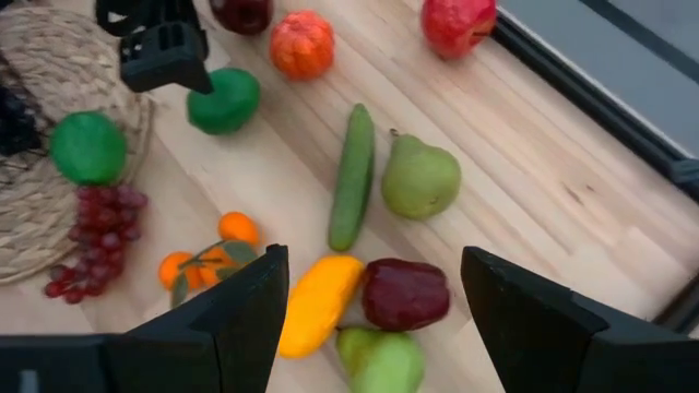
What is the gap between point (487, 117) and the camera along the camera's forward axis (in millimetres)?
411

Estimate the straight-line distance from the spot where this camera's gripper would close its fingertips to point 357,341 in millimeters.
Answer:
246

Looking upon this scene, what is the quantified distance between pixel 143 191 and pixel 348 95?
0.896 feet

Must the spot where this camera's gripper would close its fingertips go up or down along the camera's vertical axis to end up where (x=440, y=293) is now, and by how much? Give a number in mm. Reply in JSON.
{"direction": "down", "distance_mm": 67}

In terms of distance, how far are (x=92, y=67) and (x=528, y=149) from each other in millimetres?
551

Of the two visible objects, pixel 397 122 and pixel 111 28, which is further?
pixel 397 122

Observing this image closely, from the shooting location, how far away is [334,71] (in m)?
0.440

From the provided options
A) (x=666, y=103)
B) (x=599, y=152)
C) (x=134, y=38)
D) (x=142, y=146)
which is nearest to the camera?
(x=134, y=38)

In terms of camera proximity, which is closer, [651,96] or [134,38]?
[134,38]

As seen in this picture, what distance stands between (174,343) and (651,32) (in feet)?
6.157

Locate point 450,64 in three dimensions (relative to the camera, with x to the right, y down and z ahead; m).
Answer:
(0.128, -0.164, 0.431)

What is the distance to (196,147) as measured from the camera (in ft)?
1.412

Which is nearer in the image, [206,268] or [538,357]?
[538,357]

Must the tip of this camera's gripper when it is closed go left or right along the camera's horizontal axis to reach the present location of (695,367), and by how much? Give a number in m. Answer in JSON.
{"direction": "right", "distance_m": 0.032}

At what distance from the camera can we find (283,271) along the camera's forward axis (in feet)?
0.315

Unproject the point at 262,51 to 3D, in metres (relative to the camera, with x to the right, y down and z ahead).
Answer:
(-0.107, -0.191, 0.455)

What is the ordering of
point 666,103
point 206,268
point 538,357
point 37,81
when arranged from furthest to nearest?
point 666,103, point 37,81, point 206,268, point 538,357

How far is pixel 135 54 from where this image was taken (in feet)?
0.784

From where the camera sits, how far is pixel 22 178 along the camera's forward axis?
42.4 centimetres

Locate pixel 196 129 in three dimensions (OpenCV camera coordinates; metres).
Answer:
(-0.185, -0.087, 0.436)

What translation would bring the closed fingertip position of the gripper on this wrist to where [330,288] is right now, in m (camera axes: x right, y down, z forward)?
(-0.025, 0.066, 0.226)

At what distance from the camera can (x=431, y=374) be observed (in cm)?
35.1

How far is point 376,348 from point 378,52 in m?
0.342

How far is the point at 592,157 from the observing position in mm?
390

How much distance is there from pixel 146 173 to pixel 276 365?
0.895 ft

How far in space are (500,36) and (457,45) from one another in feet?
0.274

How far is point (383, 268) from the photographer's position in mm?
329
